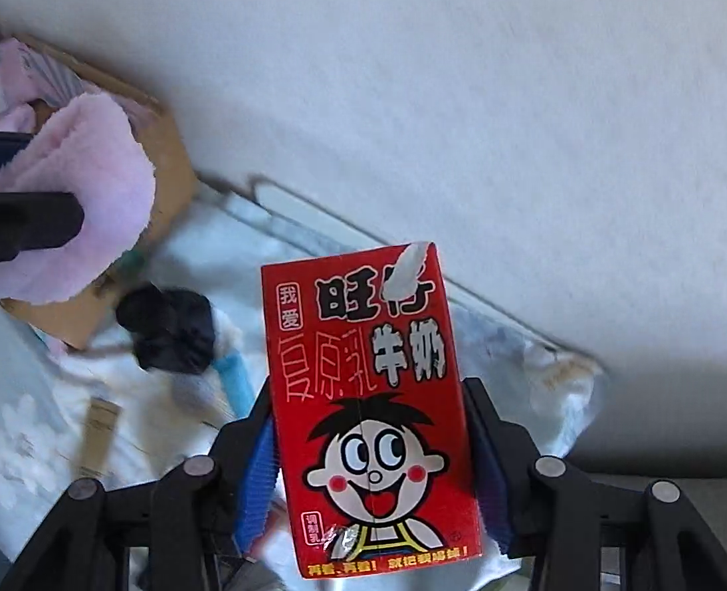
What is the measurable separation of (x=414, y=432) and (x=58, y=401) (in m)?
0.321

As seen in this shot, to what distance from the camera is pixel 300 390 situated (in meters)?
0.095

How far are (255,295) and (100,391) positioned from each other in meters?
0.152

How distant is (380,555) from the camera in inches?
3.21

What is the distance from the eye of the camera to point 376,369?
0.314 feet

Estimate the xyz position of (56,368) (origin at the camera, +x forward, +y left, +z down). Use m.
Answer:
(0.271, 0.260, 0.066)

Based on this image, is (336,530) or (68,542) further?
(336,530)

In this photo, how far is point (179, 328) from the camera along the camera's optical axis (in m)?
0.261

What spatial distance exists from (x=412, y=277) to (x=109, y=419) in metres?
0.281

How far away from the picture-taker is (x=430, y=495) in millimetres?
85

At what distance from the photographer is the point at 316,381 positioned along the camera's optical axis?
9.5cm

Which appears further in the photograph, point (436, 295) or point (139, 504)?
point (436, 295)

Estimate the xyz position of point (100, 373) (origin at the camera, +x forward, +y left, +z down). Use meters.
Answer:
(0.272, 0.210, 0.065)

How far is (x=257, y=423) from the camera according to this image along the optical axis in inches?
3.55

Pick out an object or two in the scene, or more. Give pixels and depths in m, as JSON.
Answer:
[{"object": "red milk carton", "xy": [372, 416], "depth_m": 0.092}]

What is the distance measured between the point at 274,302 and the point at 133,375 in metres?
0.239

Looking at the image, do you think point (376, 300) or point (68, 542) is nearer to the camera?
point (68, 542)

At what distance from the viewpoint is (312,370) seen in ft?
0.316
